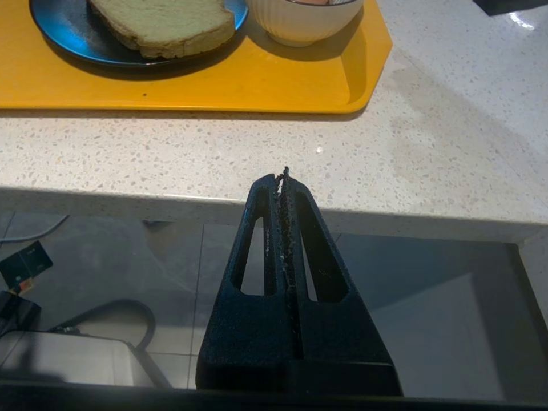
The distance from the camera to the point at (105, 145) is 27.6 cm.
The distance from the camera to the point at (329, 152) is 30.5 cm.
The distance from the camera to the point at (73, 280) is 103.4 cm.
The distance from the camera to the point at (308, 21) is 31.0 cm.
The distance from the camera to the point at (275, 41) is 36.0 cm.
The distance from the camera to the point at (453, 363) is 44.7 cm.
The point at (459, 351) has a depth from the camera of 43.7 cm.
